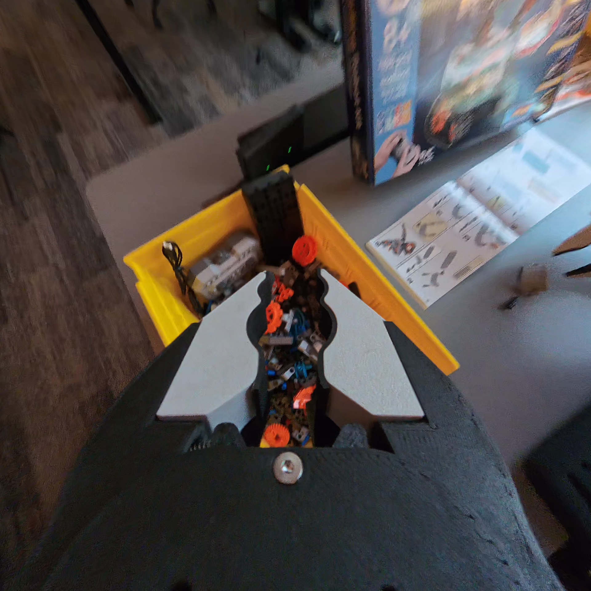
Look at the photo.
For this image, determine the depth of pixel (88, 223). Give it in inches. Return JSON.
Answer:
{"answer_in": 49.2}
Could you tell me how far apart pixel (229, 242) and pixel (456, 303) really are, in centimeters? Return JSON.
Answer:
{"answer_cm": 31.2}
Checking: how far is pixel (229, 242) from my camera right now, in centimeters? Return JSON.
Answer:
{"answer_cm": 30.7}
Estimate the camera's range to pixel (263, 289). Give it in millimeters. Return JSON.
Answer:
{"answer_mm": 119}
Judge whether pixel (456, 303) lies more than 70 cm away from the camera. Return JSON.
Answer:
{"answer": false}
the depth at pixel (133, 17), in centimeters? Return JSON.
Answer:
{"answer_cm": 174.3}
